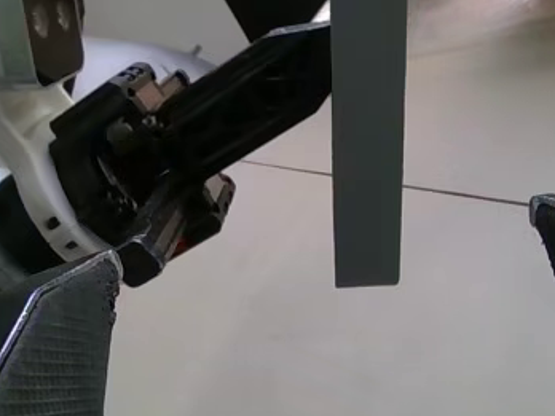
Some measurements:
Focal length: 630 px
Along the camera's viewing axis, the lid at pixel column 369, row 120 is 12.3 cm out.
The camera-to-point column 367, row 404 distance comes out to 28.9 cm.
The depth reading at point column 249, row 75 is 18.7 cm.
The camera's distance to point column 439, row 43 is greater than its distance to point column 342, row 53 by 38.3 cm.
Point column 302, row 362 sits 34.7 cm from the camera.
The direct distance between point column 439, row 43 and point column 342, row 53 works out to 41.3 cm.
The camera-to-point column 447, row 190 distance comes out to 36.3 cm.
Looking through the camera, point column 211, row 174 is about 20.2 cm away.
